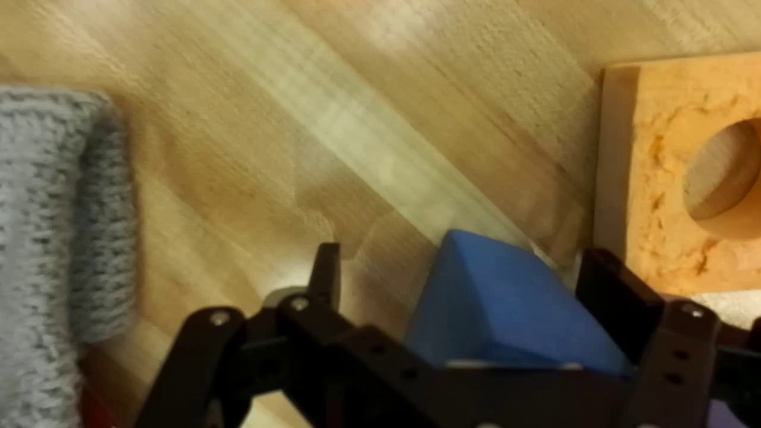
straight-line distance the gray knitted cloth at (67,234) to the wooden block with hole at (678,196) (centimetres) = 18.7
